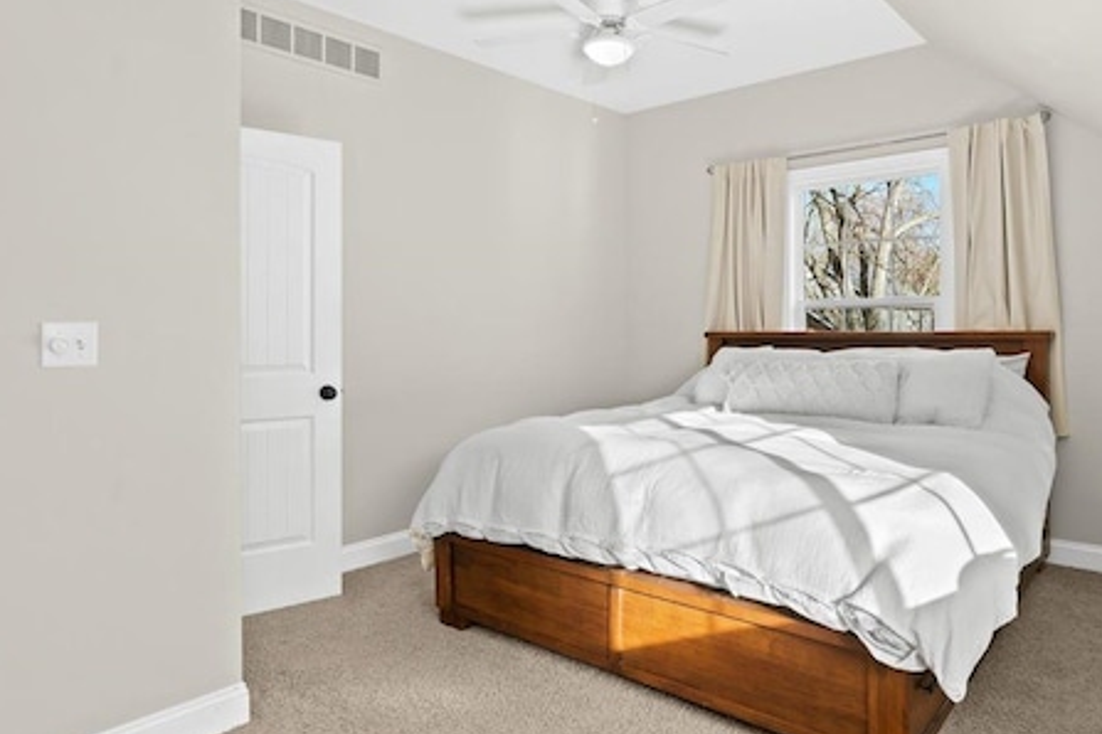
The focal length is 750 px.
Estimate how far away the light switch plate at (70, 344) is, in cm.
194.5
